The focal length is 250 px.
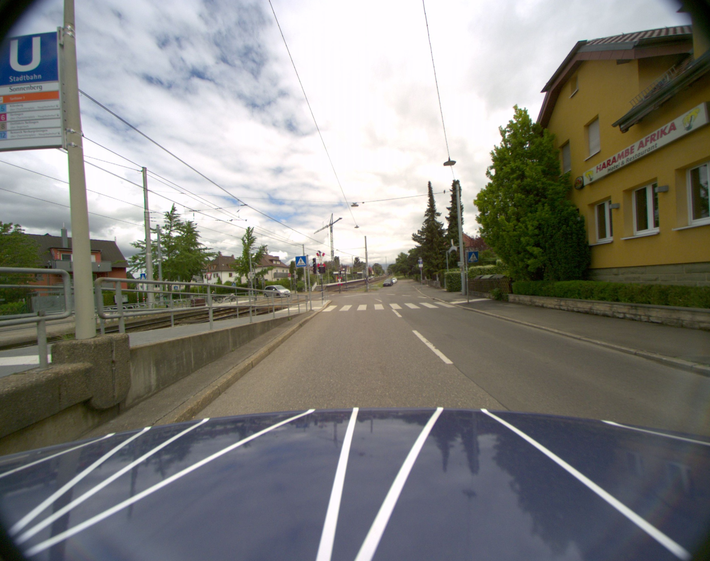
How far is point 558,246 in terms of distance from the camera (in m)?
9.93

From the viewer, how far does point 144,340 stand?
5269 millimetres

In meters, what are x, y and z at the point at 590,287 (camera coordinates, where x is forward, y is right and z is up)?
(8.86, 8.30, -0.15)

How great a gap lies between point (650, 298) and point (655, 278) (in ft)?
3.40

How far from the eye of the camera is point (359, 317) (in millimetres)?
11461

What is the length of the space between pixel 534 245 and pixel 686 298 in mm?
5121

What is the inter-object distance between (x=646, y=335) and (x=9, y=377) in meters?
11.2

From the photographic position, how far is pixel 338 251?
145 feet

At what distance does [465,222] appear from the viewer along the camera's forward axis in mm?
35714

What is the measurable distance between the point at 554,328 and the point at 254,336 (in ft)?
28.4

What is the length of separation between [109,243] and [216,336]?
155 feet

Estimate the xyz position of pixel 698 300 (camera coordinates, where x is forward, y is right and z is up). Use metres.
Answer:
(5.91, 8.11, -0.41)

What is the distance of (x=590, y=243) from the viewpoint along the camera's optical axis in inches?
386

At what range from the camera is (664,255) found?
23.2 feet

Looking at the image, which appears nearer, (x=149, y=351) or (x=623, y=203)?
(x=149, y=351)

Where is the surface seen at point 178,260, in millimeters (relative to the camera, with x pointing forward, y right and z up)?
(28905, -20663, 2636)

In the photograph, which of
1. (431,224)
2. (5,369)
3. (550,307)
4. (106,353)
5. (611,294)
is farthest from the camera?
(431,224)

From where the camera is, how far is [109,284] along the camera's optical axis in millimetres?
32481

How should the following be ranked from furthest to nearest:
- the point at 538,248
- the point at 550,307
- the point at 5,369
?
the point at 538,248, the point at 550,307, the point at 5,369

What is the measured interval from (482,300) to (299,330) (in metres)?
11.7

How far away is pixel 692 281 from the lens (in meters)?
6.50

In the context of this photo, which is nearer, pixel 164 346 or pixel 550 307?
pixel 164 346

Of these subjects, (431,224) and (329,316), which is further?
(431,224)
